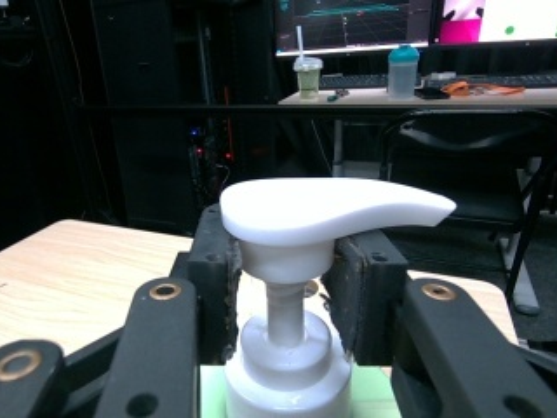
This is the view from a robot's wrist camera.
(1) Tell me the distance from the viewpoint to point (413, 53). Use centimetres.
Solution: 116.0 cm
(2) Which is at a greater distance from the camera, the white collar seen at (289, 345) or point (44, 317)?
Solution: point (44, 317)
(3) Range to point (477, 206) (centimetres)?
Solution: 122.2 cm
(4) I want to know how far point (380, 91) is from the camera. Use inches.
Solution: 53.8 in
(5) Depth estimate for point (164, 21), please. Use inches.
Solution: 58.1 in
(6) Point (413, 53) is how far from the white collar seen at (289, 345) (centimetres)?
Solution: 123.5 cm
